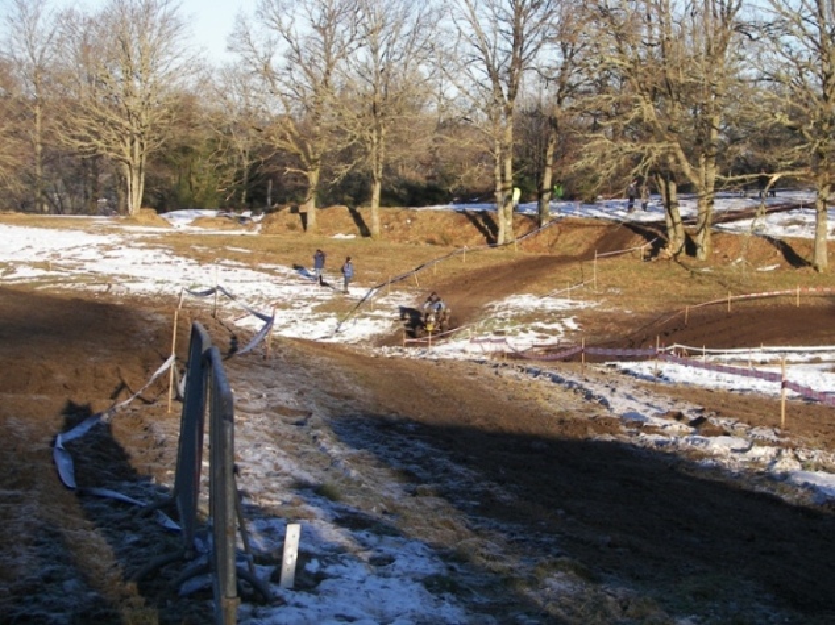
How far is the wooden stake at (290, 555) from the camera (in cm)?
1100.0
